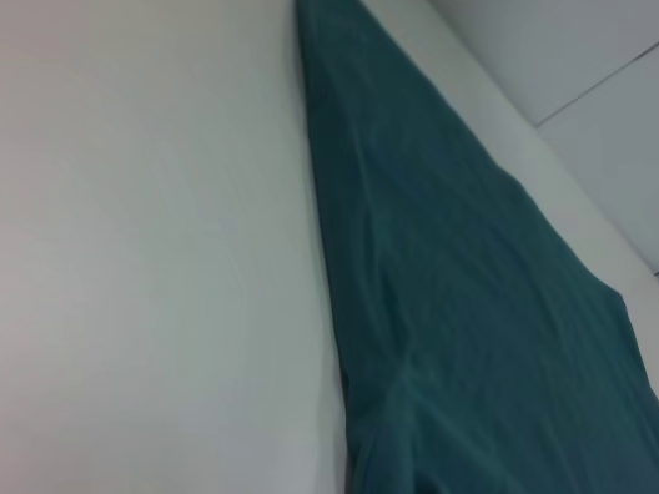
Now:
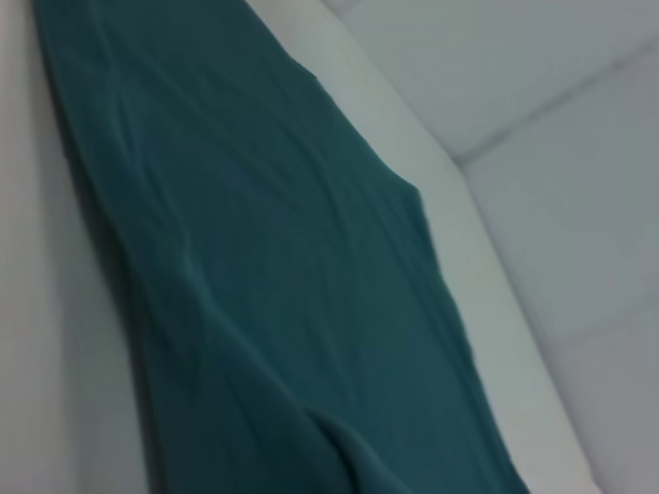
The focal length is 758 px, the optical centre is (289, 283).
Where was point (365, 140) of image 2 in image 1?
[567, 245]
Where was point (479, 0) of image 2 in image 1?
out of view
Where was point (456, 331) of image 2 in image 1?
out of view
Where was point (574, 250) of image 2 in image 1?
out of view
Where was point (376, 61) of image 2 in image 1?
[572, 169]
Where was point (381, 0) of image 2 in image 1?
[580, 112]
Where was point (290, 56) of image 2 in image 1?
[497, 166]
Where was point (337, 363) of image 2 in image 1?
[557, 458]
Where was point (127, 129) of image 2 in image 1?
[377, 229]
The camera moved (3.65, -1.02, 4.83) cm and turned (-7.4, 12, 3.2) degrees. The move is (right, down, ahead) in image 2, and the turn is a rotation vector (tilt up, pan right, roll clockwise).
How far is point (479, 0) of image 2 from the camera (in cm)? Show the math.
Same point in image 1: out of view, so can't triangulate
Depth ~ 102.4 cm
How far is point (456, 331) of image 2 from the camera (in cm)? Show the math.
Same point in image 1: out of view, so can't triangulate
Depth ~ 69.9 cm
